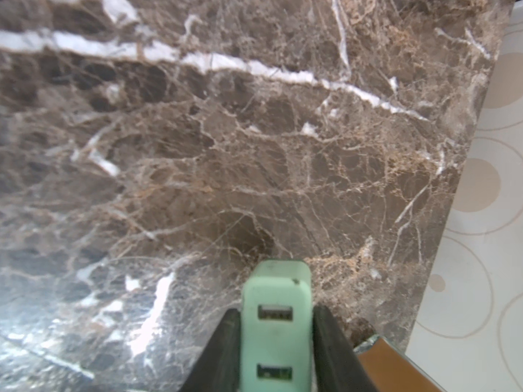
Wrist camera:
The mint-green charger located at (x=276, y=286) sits 2 centimetres from the gripper's fingertips.
